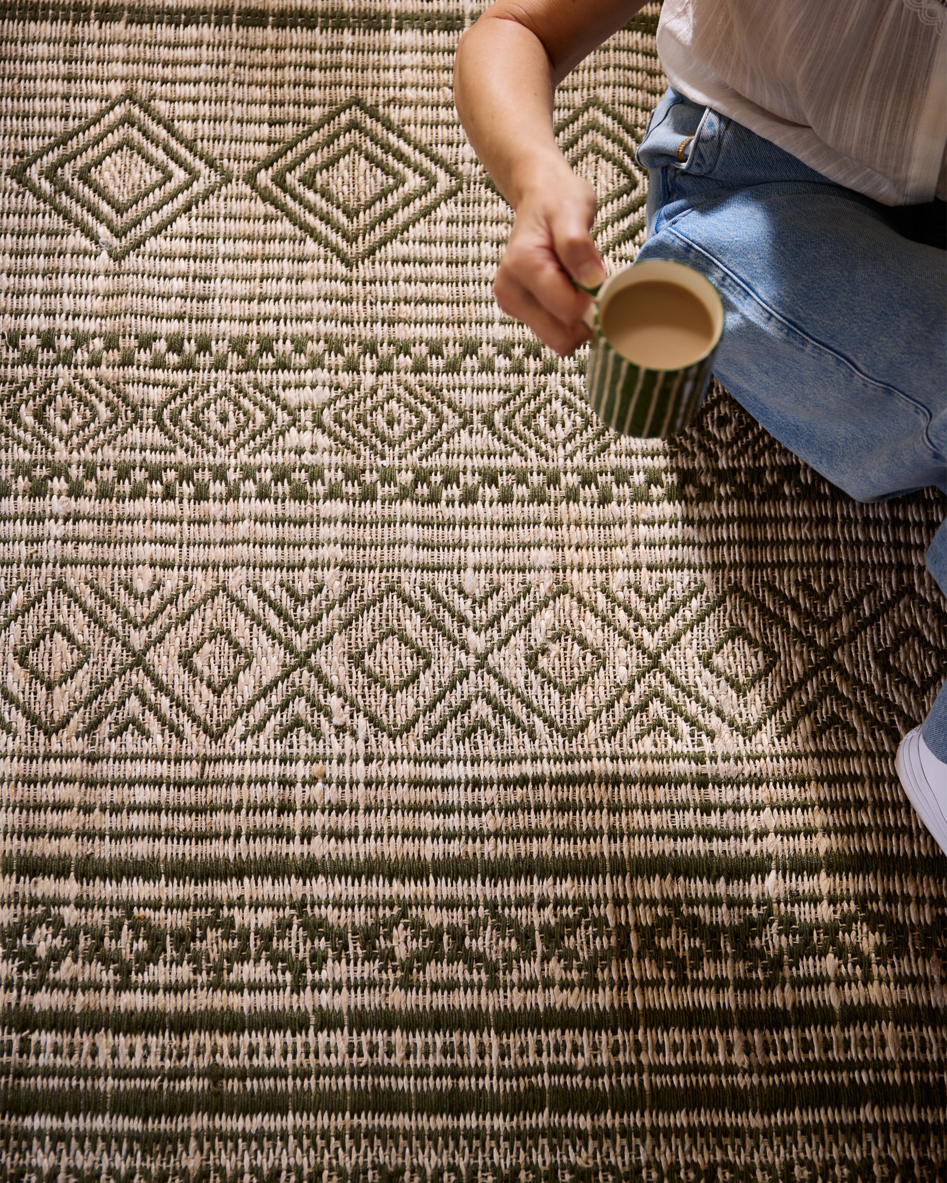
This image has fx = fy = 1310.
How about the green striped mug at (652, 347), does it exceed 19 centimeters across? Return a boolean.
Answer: false
